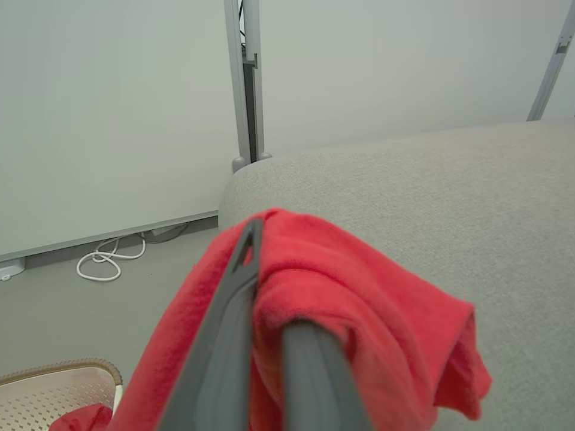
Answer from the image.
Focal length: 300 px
The z-distance from the camera to the seat near x=487, y=210 is 35.9cm.
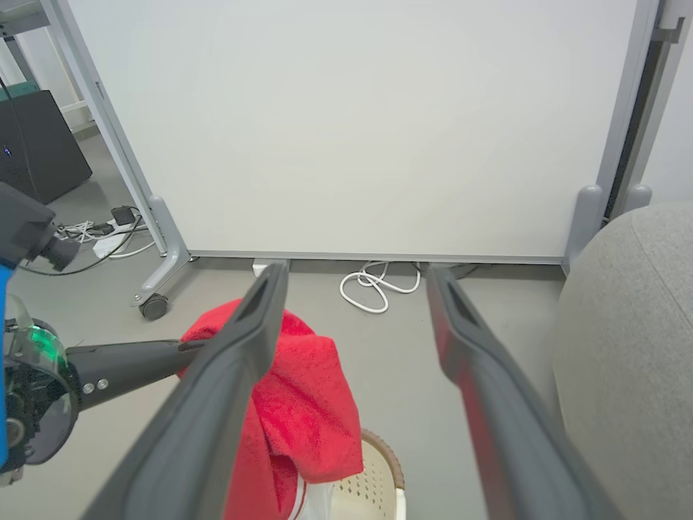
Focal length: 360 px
The z-distance from the camera to the white partition panel near x=349, y=123 is 64.9cm.
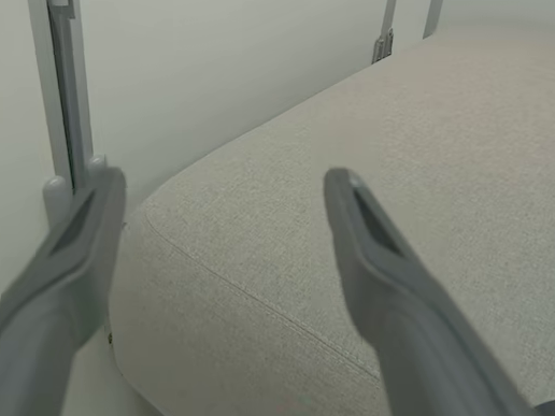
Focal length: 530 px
The z-distance from the camera to pixel x=4, y=189 is 69.2cm.
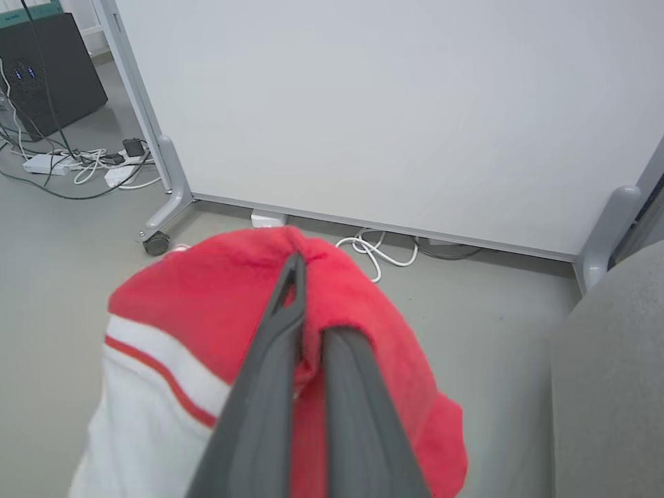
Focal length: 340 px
The z-distance from the camera to the power strip near x=52, y=162 is 123.2cm.
